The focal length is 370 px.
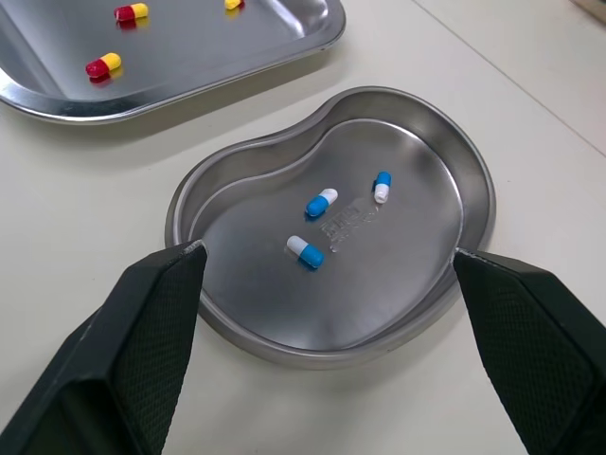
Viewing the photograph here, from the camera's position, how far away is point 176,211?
0.15m

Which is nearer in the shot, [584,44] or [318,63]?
[318,63]

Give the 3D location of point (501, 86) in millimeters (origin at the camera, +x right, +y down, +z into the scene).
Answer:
(152, -111, 282)

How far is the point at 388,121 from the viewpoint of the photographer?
0.23 meters

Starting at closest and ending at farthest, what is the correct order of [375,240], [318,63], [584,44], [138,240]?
[138,240]
[375,240]
[318,63]
[584,44]

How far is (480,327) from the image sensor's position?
8.9cm

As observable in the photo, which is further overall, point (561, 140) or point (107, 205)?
point (561, 140)

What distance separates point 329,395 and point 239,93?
0.17 m

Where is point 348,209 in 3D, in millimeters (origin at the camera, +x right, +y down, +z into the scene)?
(23, -11, 197)

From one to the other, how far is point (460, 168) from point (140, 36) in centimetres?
20.6

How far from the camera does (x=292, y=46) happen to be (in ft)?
0.69

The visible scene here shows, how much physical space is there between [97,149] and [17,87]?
0.04 m

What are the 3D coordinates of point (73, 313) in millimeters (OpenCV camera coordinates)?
(-92, 33, 145)

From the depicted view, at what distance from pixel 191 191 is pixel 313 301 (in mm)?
72

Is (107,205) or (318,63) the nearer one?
(107,205)

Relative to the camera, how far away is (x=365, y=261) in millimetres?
185

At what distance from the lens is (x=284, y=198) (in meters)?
0.19

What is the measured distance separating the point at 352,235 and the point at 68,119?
0.458 feet

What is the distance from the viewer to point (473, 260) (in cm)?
9.3

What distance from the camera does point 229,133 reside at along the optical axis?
0.665 ft

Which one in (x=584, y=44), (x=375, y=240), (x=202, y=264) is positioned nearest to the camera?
(x=202, y=264)

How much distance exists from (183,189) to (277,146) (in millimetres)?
52

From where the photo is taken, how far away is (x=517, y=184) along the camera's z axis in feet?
0.77
